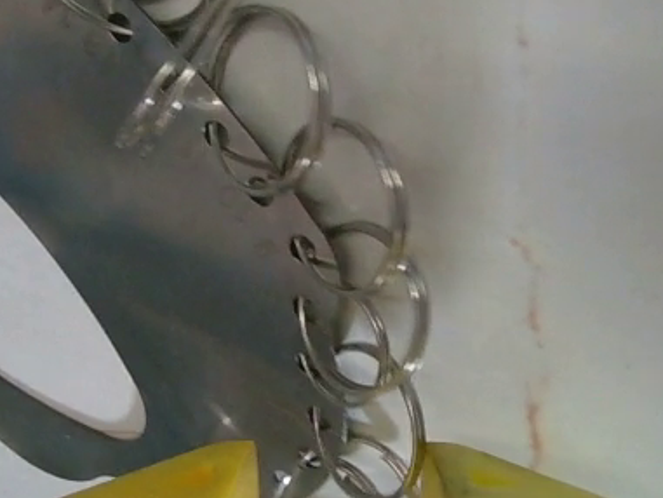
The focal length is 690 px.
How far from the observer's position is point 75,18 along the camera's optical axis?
9.3 centimetres

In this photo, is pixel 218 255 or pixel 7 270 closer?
pixel 218 255

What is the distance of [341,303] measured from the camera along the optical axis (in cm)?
9.6

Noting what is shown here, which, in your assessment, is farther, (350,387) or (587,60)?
(350,387)

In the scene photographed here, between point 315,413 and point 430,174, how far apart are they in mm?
44

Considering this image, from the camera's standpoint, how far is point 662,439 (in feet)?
0.28

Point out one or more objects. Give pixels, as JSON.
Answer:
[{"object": "keyring", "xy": [321, 94]}]

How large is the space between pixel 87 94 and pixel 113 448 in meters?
0.07

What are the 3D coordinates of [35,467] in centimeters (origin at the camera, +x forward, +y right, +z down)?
(15.9, -6.9, 5.1)

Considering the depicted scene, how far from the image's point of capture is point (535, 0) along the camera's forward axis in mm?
71

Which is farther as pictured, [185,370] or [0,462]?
[0,462]

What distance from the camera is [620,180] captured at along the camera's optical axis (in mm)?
75

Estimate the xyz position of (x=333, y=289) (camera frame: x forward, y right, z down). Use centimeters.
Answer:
(9.5, 0.0, 0.6)

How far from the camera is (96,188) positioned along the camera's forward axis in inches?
4.24

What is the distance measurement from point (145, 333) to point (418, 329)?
0.05 m

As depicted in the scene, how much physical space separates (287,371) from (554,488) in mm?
44

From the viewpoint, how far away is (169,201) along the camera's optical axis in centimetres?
10.1

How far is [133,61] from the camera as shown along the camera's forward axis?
9.3 cm
